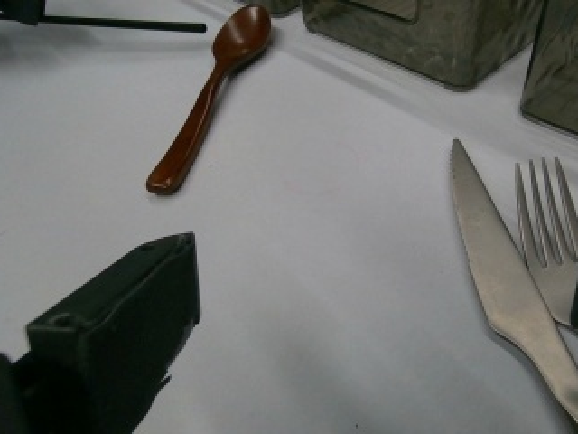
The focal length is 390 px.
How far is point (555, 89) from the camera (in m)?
0.182
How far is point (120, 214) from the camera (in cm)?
19.4
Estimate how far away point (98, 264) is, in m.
0.175
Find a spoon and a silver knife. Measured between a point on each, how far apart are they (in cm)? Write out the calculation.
Spoon: at (242, 37), depth ≈ 27.0 cm
Silver knife: at (515, 311), depth ≈ 13.4 cm
Gap across the image ≈ 20.3 cm
Depth gap = 27.0 − 13.4 = 13.6 cm
Total distance = √(gap across the image² + depth gap²) = √(20.3² + 13.6²) = 24.4 cm
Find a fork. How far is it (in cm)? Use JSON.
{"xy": [553, 246], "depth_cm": 15.1}
